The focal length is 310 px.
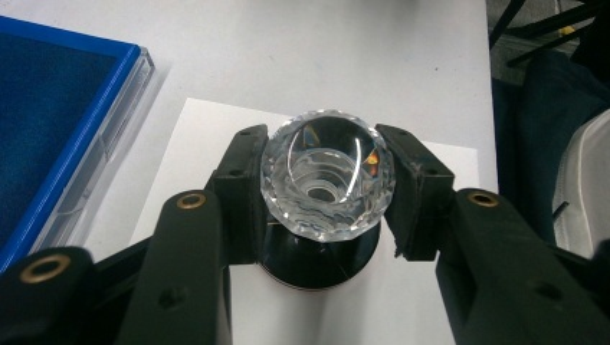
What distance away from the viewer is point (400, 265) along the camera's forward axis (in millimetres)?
132

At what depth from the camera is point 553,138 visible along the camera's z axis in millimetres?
222

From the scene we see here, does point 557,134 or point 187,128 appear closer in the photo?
point 187,128

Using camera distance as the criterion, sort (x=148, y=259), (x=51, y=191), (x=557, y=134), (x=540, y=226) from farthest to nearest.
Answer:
1. (x=557, y=134)
2. (x=540, y=226)
3. (x=51, y=191)
4. (x=148, y=259)

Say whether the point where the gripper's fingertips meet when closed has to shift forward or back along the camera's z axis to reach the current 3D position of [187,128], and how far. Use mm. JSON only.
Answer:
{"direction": "forward", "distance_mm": 43}

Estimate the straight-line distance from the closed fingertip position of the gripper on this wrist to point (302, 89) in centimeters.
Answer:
7.0

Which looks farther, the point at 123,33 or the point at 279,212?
the point at 123,33

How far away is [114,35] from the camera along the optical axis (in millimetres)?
170

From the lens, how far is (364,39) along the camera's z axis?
18.2 centimetres

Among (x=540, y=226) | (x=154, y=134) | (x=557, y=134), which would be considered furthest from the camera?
(x=557, y=134)

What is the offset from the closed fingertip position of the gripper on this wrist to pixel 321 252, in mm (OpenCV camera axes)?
(1, 33, 4)

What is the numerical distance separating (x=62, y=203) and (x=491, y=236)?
0.472 ft

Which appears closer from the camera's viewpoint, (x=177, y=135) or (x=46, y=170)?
(x=46, y=170)

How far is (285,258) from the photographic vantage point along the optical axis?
0.111m

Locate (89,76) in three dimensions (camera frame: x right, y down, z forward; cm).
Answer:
(-9.8, -4.4, 14.0)

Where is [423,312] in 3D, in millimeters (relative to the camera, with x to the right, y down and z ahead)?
(48, 57, 126)

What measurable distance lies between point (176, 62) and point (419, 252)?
152mm

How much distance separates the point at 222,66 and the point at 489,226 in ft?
0.484

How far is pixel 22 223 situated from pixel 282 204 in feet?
0.325

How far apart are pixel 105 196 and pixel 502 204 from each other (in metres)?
0.146

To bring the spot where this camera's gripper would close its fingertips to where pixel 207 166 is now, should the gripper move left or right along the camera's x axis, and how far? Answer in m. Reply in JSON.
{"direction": "left", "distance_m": 0.049}

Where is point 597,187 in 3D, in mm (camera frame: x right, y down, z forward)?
(183, 9, 194)

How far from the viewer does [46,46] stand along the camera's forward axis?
14.6cm

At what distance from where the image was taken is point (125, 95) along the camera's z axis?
14.3cm

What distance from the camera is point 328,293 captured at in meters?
0.125

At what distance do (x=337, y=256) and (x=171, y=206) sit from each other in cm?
6.2

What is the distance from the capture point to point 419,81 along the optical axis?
6.83 inches
